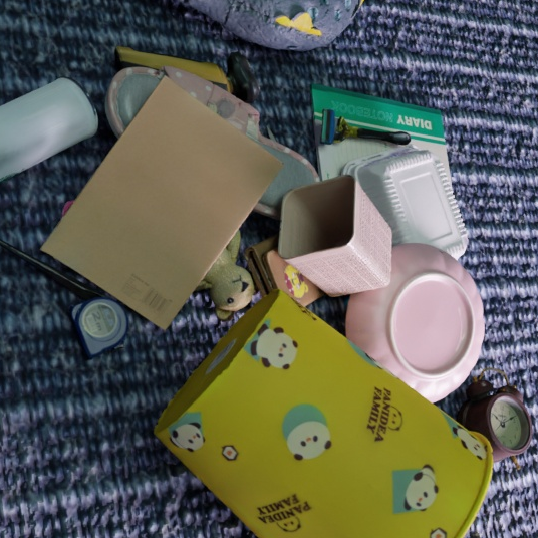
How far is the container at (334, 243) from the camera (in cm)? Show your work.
Edges: (338, 176), (337, 296)
Physical size across the line of sight ≈ 13.1 cm
Size in the image = sqrt((338 - 337)^2 + (296 - 176)^2) = 120 px
Focal length ≈ 920 px
Distance = focal length * physical size / size in the image = 920 * 13.1 / 120 = 100.4 cm
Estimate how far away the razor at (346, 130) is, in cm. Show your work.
Edges: (320, 135), (411, 136)
Physical size across the line of sight ≈ 11.3 cm
Size in the image = sqrt((411 - 320)^2 + (136 - 135)^2) = 91 px
Distance = focal length * physical size / size in the image = 920 * 11.3 / 91 = 114.2 cm
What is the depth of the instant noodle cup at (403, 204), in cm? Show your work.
Edges: (381, 152), (458, 258)
Physical size across the line of sight ≈ 16.1 cm
Size in the image = sqrt((458 - 381)^2 + (258 - 152)^2) = 131 px
Distance = focal length * physical size / size in the image = 920 * 16.1 / 131 = 113.1 cm
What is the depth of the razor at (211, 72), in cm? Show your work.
Edges: (116, 48), (258, 85)
Physical size across the line of sight ≈ 16.6 cm
Size in the image = sqrt((258 - 116)^2 + (85 - 48)^2) = 147 px
Distance = focal length * physical size / size in the image = 920 * 16.6 / 147 = 103.9 cm
